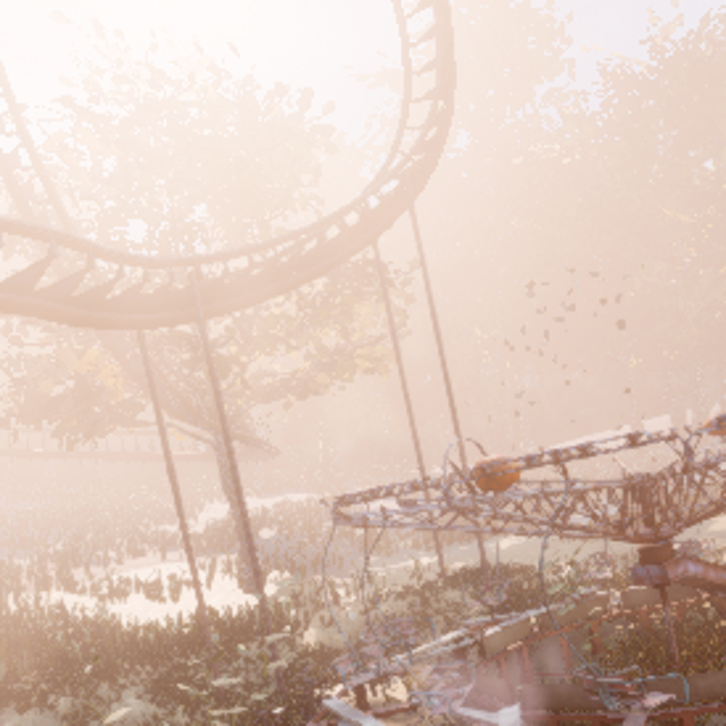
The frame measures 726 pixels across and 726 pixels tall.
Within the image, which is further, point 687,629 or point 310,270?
point 310,270

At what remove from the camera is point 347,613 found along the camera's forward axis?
23667 millimetres

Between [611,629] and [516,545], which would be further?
[516,545]

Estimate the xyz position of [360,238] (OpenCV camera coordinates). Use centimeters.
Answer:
(2, -314, 2433)

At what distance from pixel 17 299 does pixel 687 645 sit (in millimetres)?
13221

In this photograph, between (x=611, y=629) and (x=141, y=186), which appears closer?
(x=611, y=629)

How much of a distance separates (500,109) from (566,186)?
30.4ft

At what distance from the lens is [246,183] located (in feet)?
106

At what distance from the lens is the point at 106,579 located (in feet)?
110

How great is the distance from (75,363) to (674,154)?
195 ft

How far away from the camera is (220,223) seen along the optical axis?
1361 inches

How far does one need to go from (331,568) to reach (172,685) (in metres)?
16.7

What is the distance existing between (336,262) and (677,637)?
13.6 meters

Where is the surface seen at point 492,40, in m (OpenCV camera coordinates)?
(11.17, -25.82, 76.97)

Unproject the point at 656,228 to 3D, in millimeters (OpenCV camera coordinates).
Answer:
(22635, -9731, 66760)

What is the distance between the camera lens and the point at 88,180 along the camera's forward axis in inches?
1285

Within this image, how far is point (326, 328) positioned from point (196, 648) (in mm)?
19434

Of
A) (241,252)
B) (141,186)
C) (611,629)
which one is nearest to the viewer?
(611,629)

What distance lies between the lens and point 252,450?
44.4 meters

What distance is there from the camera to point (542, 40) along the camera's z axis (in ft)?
249

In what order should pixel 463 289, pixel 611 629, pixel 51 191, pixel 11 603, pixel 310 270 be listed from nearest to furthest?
pixel 611 629 → pixel 310 270 → pixel 51 191 → pixel 11 603 → pixel 463 289

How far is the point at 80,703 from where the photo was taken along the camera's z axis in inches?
754

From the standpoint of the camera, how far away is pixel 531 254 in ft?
228
